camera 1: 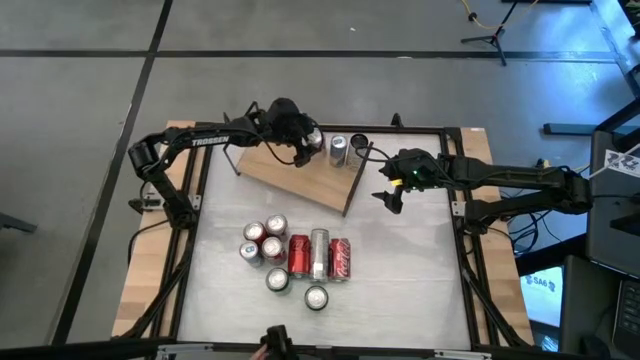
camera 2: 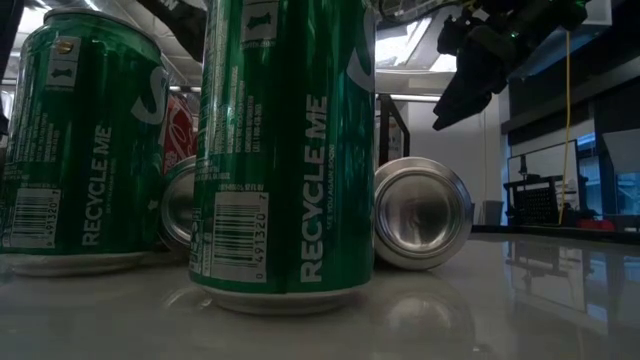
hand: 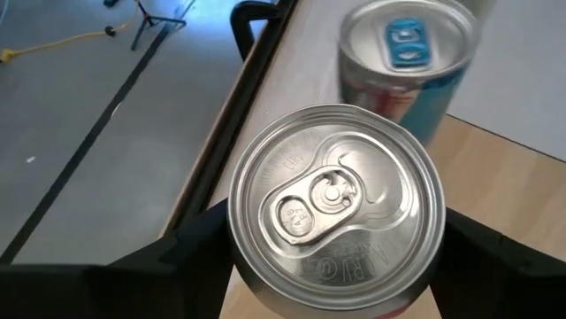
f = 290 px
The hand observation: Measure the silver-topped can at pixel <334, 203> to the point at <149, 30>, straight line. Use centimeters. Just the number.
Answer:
224.1
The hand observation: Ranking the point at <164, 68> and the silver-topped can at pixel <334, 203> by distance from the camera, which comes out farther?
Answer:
point at <164, 68>
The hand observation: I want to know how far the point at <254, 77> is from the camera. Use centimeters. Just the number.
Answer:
35.4
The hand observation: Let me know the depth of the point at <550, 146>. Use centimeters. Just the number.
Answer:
26.8
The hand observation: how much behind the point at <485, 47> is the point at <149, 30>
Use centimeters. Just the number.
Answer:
156.9
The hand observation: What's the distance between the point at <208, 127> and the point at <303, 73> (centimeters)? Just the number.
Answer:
115.1
